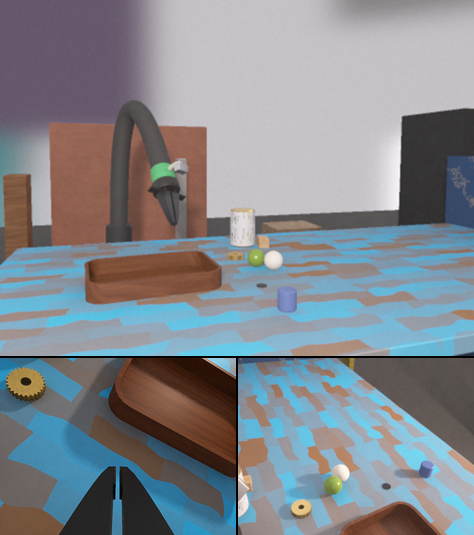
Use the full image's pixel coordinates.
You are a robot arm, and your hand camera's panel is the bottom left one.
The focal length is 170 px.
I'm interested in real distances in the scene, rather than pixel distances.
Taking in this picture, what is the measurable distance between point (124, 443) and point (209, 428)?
0.560 feet

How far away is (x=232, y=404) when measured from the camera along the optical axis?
1.157 ft

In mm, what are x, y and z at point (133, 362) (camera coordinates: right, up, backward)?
(28, 150, -307)

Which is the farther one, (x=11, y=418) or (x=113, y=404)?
(x=113, y=404)

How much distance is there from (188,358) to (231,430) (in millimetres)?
160

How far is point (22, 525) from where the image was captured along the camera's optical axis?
0.182 metres

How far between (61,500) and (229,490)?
0.263 m

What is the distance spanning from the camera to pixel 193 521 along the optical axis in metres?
0.242

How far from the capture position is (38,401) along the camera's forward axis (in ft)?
0.764

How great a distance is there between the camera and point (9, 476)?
0.193 metres

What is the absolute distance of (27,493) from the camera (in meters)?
0.193

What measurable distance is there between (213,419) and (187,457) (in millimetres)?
105

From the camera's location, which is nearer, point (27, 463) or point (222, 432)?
point (27, 463)

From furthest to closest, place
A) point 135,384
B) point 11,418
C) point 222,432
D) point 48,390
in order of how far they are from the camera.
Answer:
point 222,432 > point 135,384 > point 48,390 > point 11,418

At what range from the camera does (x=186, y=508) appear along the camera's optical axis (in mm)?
246

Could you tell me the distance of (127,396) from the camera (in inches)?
10.93

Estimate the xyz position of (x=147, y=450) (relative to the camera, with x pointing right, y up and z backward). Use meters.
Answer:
(0.045, -0.005, -0.259)
